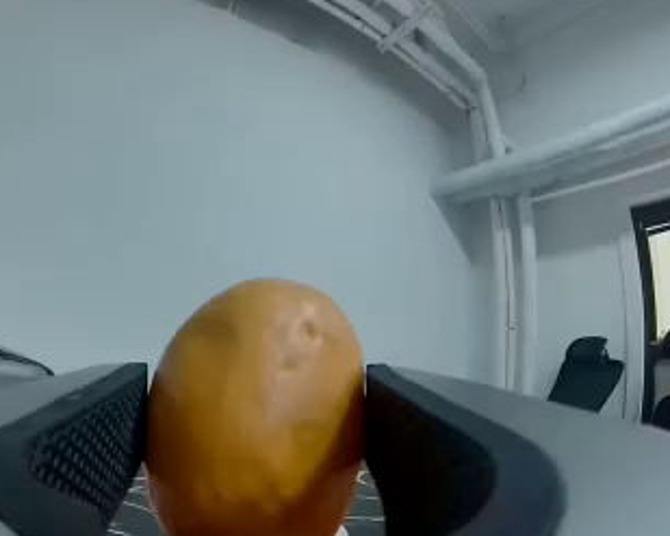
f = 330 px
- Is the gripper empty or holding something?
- The gripper is holding something between its two fingers.
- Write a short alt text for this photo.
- A gripper holds a rounded orange-brown object in a room with pale walls and white pipes.
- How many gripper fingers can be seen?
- Two
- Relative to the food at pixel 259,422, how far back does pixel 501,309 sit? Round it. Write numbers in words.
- two hundred seven centimetres
